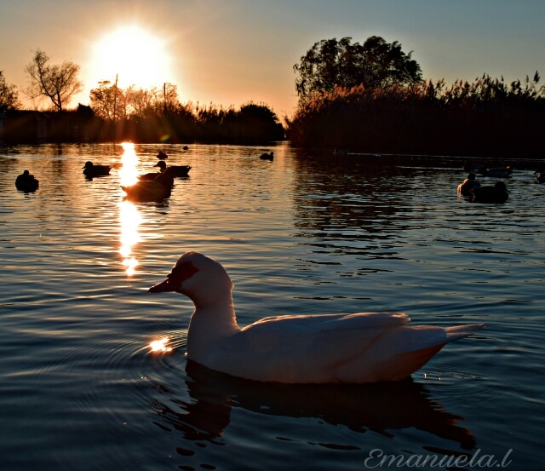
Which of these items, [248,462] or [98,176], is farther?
[98,176]

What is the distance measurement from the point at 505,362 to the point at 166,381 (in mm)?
2749

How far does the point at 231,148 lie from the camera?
211 feet

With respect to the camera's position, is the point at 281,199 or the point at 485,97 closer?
the point at 281,199

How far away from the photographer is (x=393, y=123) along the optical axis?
50.8 m

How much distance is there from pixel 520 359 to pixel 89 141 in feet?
253

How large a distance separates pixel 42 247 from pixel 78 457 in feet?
25.3

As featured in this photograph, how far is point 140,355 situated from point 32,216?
10.2 meters

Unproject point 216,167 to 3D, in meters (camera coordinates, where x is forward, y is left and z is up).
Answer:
(36.44, 2.63, 3.22)

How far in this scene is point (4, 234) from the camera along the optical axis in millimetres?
13156

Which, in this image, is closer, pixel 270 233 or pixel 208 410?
pixel 208 410

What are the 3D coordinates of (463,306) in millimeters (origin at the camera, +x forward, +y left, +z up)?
(8203, -2033, -752)

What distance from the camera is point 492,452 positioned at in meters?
4.67

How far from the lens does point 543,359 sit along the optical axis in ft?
20.9

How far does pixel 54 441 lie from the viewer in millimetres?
4750

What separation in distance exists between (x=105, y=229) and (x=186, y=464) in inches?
397

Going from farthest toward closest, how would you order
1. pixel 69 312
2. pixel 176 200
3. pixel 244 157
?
pixel 244 157, pixel 176 200, pixel 69 312

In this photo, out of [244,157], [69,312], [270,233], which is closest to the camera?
[69,312]

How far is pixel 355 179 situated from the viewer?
28.6 meters

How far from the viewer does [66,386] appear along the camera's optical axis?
18.7 ft

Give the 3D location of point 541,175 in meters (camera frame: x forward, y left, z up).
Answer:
(28.30, -9.86, 2.22)

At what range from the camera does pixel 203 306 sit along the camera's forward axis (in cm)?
624

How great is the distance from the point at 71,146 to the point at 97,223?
2005 inches
